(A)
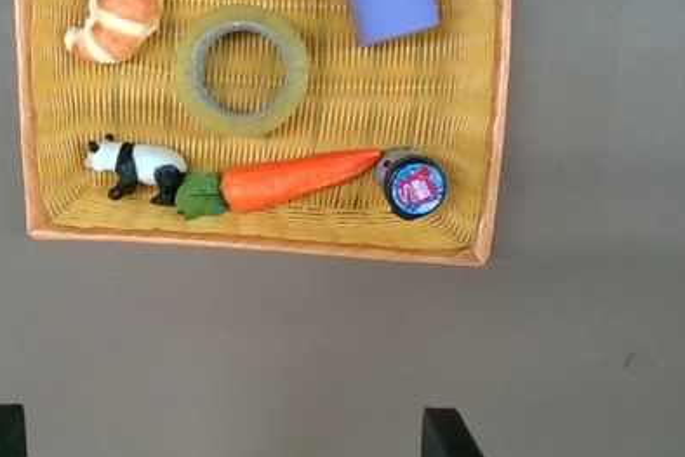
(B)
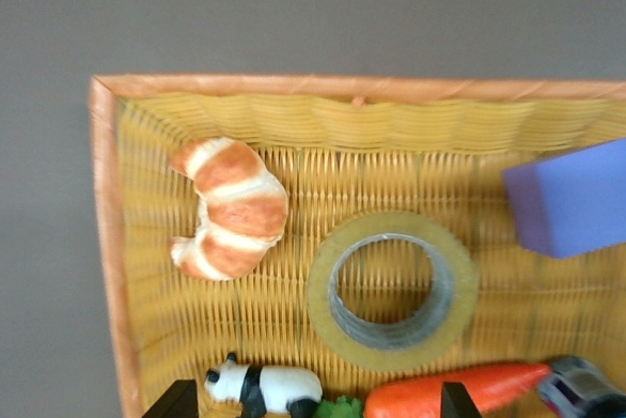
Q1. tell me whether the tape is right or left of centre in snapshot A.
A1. left

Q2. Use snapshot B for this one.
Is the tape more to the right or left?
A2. right

